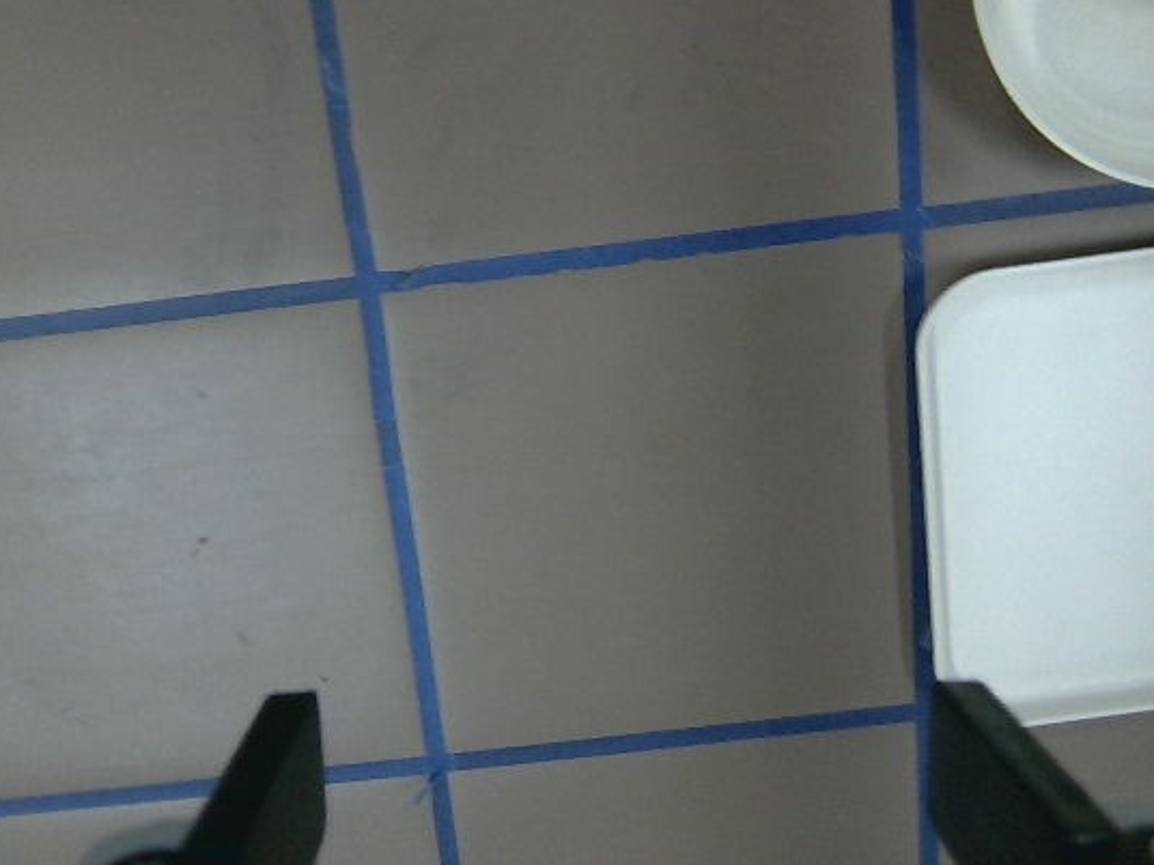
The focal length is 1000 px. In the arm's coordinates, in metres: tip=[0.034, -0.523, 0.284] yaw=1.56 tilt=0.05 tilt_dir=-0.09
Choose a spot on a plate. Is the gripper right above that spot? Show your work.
Plate: pixel (1068, 375)
Spot straight below the gripper: (575, 374)
Gap right in the picture ≈ 0.221 m
Gap up in the picture ≈ -0.005 m
Picture right, in the arm's axes = (cos(yaw), sin(yaw)) = (cos(1.56), sin(1.56)) = (0.011, 1.000)
Picture up, in the arm's axes = (-sin(yaw), cos(yaw)) = (-1.000, 0.011)
Move = gap right * picture right + gap up * picture up = 0.221 * (0.011, 1.000) + (-0.005) * (-1.000, 0.011) = (0.007, 0.221) m
Target = tip + move = (0.034, -0.523) + (0.007, 0.221) = (0.041, -0.302) m
Distance to move = sqrt(0.007^2 + 0.221^2) = 0.221 m
Lined up (within 0.02 m)? 0.221 >= 0.02, so no
